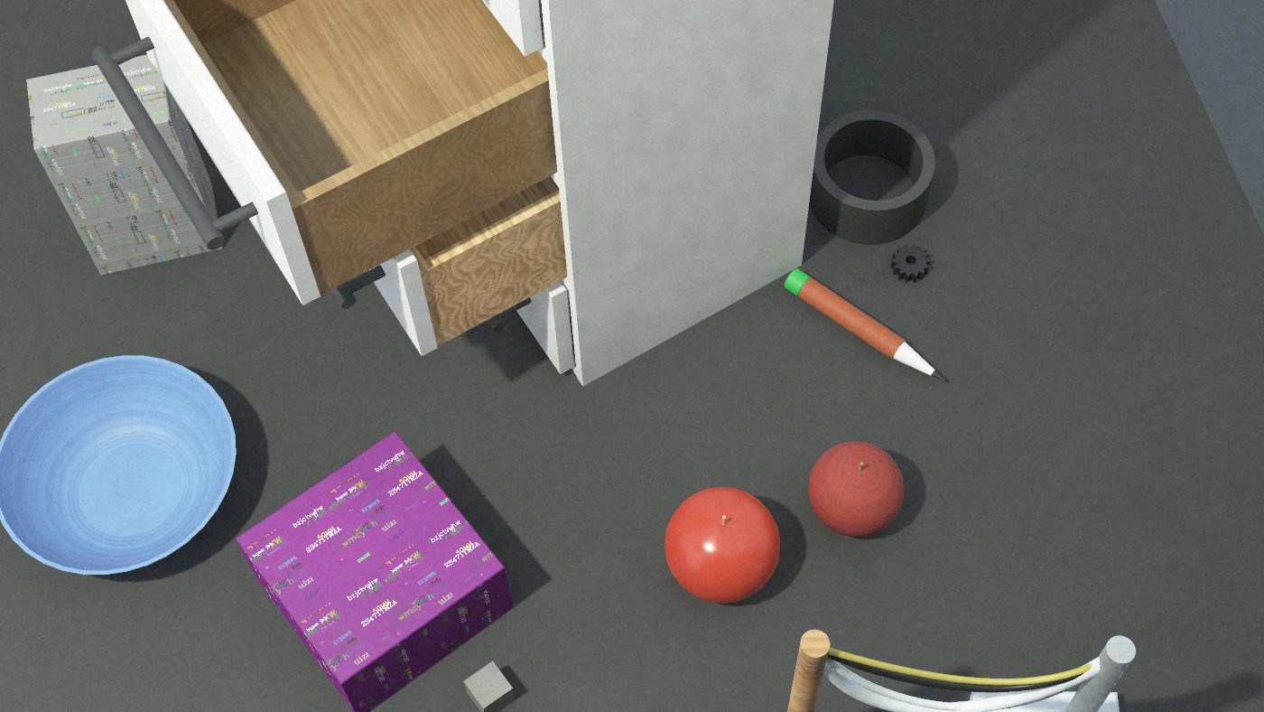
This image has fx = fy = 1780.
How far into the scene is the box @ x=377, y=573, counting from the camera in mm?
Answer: 1177
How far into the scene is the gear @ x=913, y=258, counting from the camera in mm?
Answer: 1369
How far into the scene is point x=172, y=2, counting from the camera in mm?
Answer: 1063
